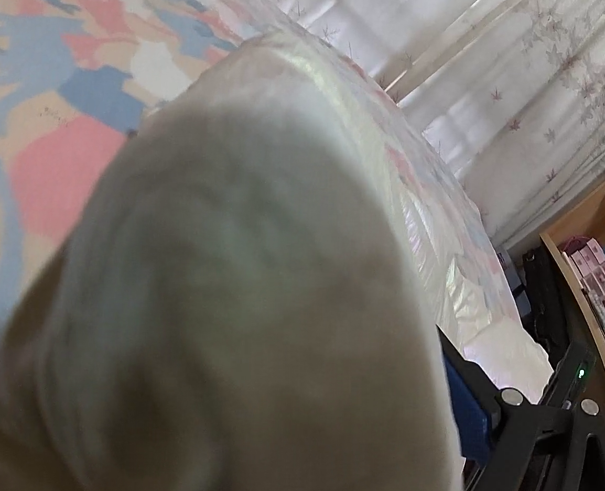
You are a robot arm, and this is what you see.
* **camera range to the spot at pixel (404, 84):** 113.1 centimeters
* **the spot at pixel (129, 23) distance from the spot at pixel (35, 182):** 24.7 centimeters
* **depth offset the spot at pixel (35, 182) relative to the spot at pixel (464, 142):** -113.5 centimeters
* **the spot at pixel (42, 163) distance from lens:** 11.1 centimeters
